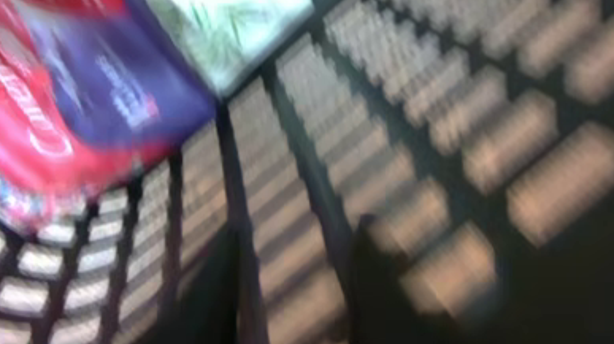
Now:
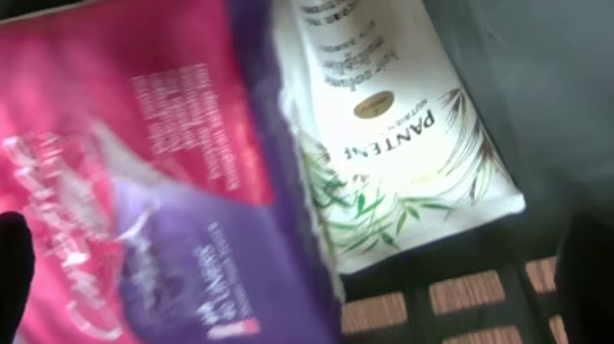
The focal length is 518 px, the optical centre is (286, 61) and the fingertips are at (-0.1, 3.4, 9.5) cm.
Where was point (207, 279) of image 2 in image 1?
[110, 81]
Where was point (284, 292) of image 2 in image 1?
[161, 73]
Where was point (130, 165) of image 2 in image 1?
[35, 13]
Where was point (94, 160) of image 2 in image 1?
[13, 18]
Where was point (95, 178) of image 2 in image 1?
[17, 30]
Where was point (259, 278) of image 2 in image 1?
[140, 68]
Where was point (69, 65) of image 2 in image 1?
out of view
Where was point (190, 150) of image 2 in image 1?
out of view
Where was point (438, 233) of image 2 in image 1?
[268, 39]
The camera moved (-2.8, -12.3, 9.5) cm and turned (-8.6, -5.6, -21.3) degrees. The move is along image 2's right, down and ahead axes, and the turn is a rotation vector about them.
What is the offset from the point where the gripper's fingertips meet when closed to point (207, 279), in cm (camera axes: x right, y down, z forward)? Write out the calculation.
Same point in image 1: (110, 81)
Lens distortion: small
Corrected for the turn = (110, 81) rotated by (8.6, 5.6, 21.3) degrees = (181, -50)
Parallax in y = -50 − 279 = -329 px
Pixels from centre = -50 − 61 = -111 px
Depth = (focal length × move down − pixels from centre × move ahead) / parallax = (518 × (-12.3) − (-111) × 9.5) / (-329) = (-6371.4 − (-1054.5)) / (-329) = -5316.9 / (-329) = 16.2 cm
Right of the camera = (x − centre x) × depth / focal length = (207 − 286) × 16.2 / 518 = -2.5 cm
Down from the camera = (y − centre y) × depth / focal length = (279 − 61) × 16.2 / 518 = 6.8 cm
Offset = (right, down, depth) − fingertips = (-2.5, 6.8, 16.2) − (-0.1, 3.4, 9.5) = (-2.4, 3.4, 6.7) cm
Between the fingers? no
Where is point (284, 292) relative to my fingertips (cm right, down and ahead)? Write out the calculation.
Same point in image 1: (161, 73)
Lens distortion: small
Corrected for the turn = (161, 73) rotated by (8.6, 5.6, 21.3) degrees = (230, -40)
Parallax in y = -40 − 292 = -332 px
Pixels from centre = -40 − 61 = -101 px
Depth = (focal length × move down − pixels from centre × move ahead) / parallax = (518 × (-12.3) − (-101) × 9.5) / (-332) = (-6371.4 − (-959.5)) / (-332) = -5411.9 / (-332) = 16.3 cm
Right of the camera = (x − centre x) × depth / focal length = (284 − 286) × 16.3 / 518 = -0.1 cm
Down from the camera = (y − centre y) × depth / focal length = (292 − 61) × 16.3 / 518 = 7.3 cm
Offset = (right, down, depth) − fingertips = (-0.1, 7.3, 16.3) − (-0.1, 3.4, 9.5) = (0.0, 3.9, 6.8) cm
Between the fingers? no
